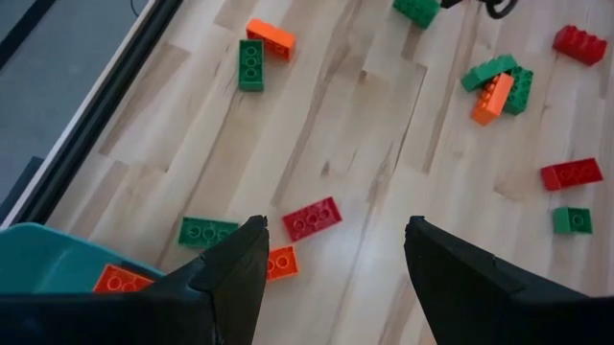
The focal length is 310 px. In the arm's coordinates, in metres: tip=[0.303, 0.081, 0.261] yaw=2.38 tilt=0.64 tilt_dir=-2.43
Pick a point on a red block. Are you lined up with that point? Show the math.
Red block: pixel (317, 217)
Going straight down, the gripper lands at: (302, 257)
Gap right in the picture ≈ 0.016 m
Gap up in the picture ≈ 0.044 m
Picture right, in the arm's axes = (cos(yaw), sin(yaw)) = (cos(2.38), sin(2.38)) = (-0.724, 0.690)
Picture up, in the arm's axes = (-sin(yaw), cos(yaw)) = (-0.690, -0.724)
Move = gap right × picture right + gap up × picture up = 0.016 × (-0.724, 0.690) + 0.044 × (-0.690, -0.724) = (-0.042, -0.021) m
New position = tip + move = (0.303, 0.081) + (-0.042, -0.021) = (0.261, 0.060) m
Length of the move = √((-0.042)² + (-0.021)²) = 0.047 m
Lined up (within 0.02 m)? 0.047 ≥ 0.02, so no
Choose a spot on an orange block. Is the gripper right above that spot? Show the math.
Orange block: pixel (493, 96)
Going straight down, the gripper lands at: (302, 257)
Gap right in the picture ≈ 0.249 m
Gap up in the picture ≈ 0.203 m
Picture right, in the arm's axes = (cos(yaw), sin(yaw)) = (cos(2.38), sin(2.38)) = (-0.724, 0.690)
Picture up, in the arm's axes = (-sin(yaw), cos(yaw)) = (-0.690, -0.724)
Move = gap right × picture right + gap up × picture up = 0.249 × (-0.724, 0.690) + 0.203 × (-0.690, -0.724) = (-0.320, 0.025) m
New position = tip + move = (0.303, 0.081) + (-0.320, 0.025) = (-0.017, 0.106) m
Length of the move = √((-0.320)² + 0.025²) = 0.321 m
Lined up (within 0.02 m)? 0.321 ≥ 0.02, so no
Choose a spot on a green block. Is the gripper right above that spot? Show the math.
Green block: pixel (250, 46)
Going straight down, the gripper lands at: (302, 257)
Gap right in the picture ≈ -0.071 m
Gap up in the picture ≈ 0.268 m
Picture right, in the arm's axes = (cos(yaw), sin(yaw)) = (cos(2.38), sin(2.38)) = (-0.724, 0.690)
Picture up, in the arm's axes = (-sin(yaw), cos(yaw)) = (-0.690, -0.724)
Move = gap right × picture right + gap up × picture up = -0.071 × (-0.724, 0.690) + 0.268 × (-0.690, -0.724) = (-0.134, -0.243) m
New position = tip + move = (0.303, 0.081) + (-0.134, -0.243) = (0.169, -0.162) m
Length of the move = √((-0.134)² + (-0.243)²) = 0.277 m
Lined up (within 0.02 m)? 0.277 ≥ 0.02, so no
